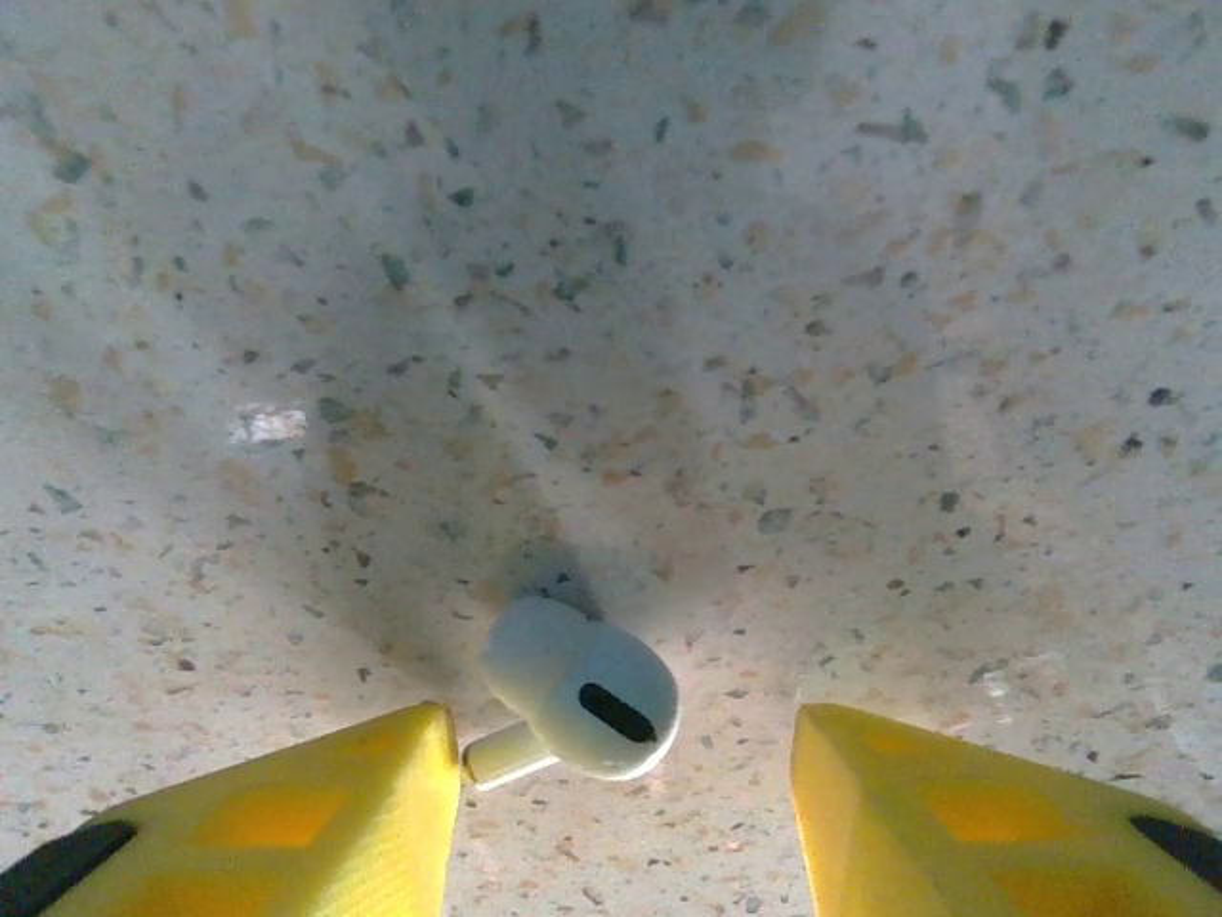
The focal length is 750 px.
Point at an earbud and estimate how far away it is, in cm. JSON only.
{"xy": [592, 692], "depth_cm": 8.0}
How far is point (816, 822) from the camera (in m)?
0.08
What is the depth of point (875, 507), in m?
0.08
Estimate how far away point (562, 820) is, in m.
0.11
